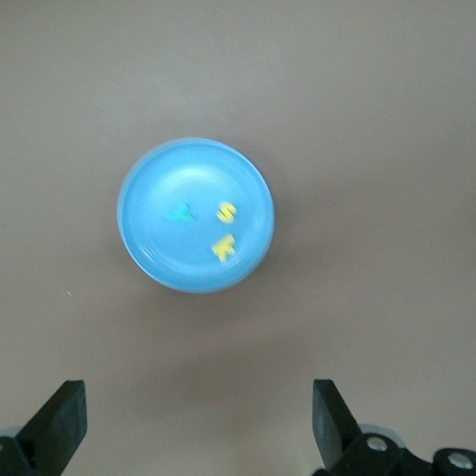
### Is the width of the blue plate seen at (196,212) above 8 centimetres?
yes

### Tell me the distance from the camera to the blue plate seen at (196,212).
about 51.1 centimetres

